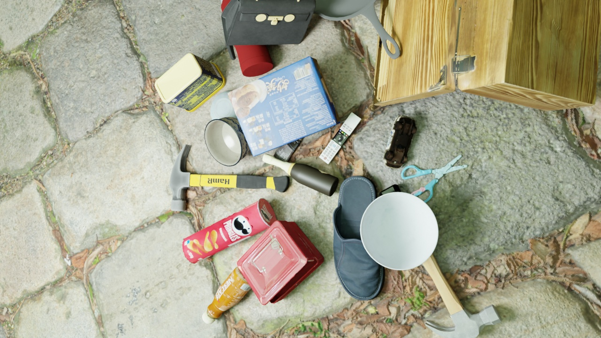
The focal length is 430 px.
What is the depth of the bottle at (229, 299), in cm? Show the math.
Opposite edges: (243, 277), (204, 322)
Physical size across the line of sight ≈ 14.1 cm
Apparent size = √((243 - 204)² + (322 - 277)²) = 60 px
Depth = focal length · physical size / apparent size = 430 · 14.1 / 60 = 101.0 cm
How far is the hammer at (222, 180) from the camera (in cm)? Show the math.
Opposite edges: (177, 155), (286, 189)
Physical size across the line of sight ≈ 28.0 cm
Apparent size = √((286 - 177)² + (189 - 155)²) = 114 px
Depth = focal length · physical size / apparent size = 430 · 28.0 / 114 = 105.6 cm
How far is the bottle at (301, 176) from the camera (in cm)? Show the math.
Opposite edges: (262, 155), (336, 189)
Physical size across the line of sight ≈ 18.3 cm
Apparent size = √((336 - 262)² + (189 - 155)²) = 81 px
Depth = focal length · physical size / apparent size = 430 · 18.3 / 81 = 97.1 cm
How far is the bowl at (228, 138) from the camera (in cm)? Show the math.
Opposite edges: (226, 117), (225, 165)
Physical size across the line of sight ≈ 11.4 cm
Apparent size = √((226 - 225)² + (165 - 117)²) = 48 px
Depth = focal length · physical size / apparent size = 430 · 11.4 / 48 = 102.1 cm
